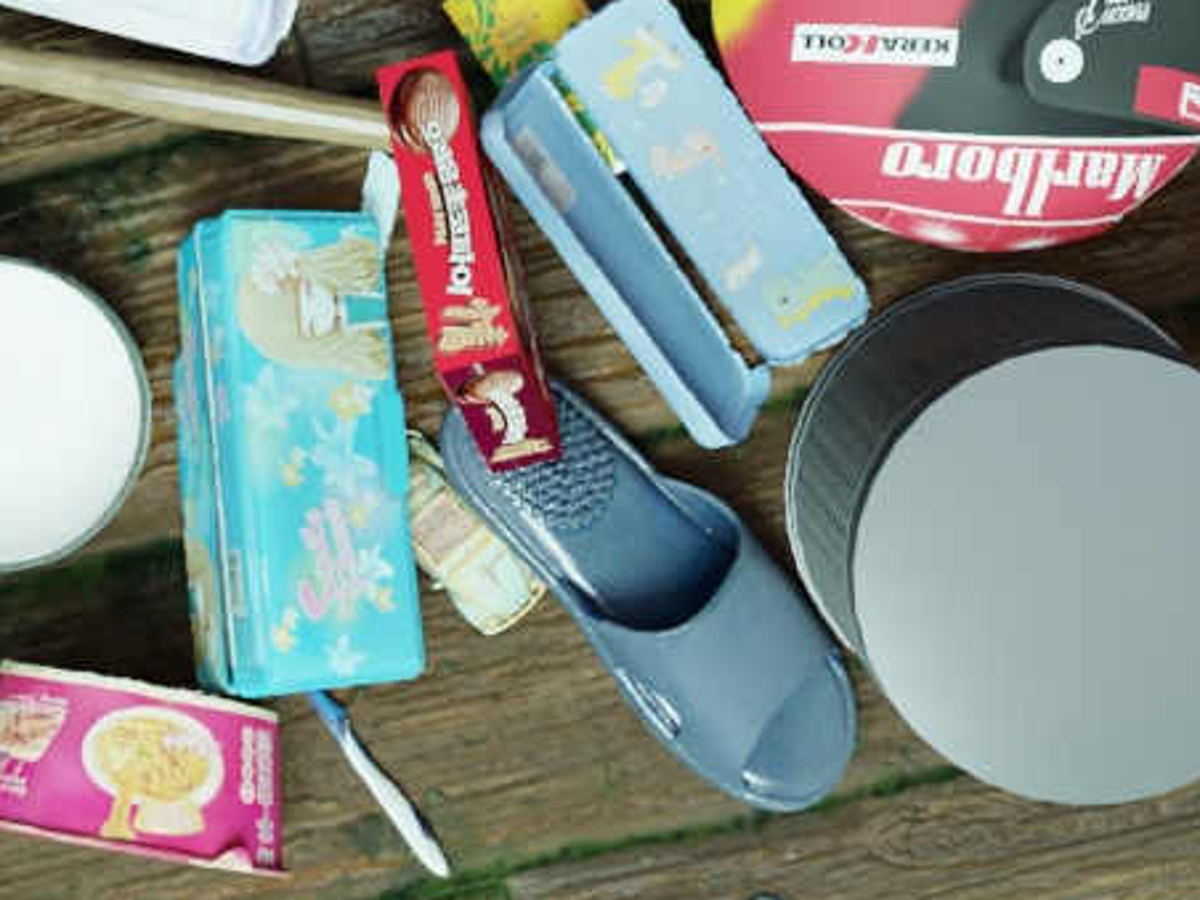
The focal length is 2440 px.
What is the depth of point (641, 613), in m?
1.123
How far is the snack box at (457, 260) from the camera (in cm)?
112.3
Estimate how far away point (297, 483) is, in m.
1.141
